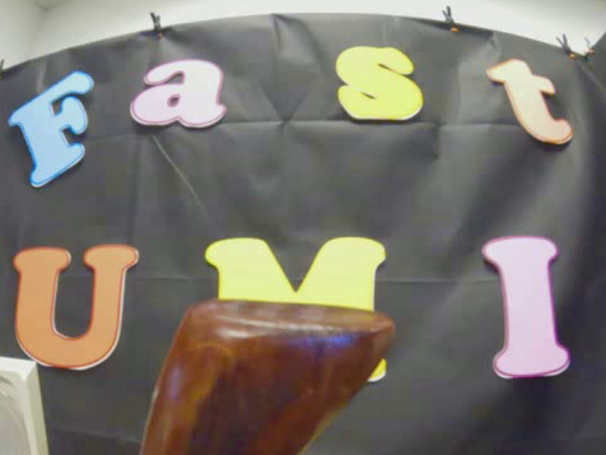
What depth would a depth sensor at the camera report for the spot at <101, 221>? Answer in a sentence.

It's 80cm away.

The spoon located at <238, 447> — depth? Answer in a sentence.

It's 5cm away.

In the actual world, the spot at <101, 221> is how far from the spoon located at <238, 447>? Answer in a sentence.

It's about 86cm.

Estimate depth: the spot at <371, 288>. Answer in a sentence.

It's 76cm away.

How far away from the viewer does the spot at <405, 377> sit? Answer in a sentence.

Its depth is about 69cm.

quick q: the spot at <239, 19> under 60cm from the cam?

No

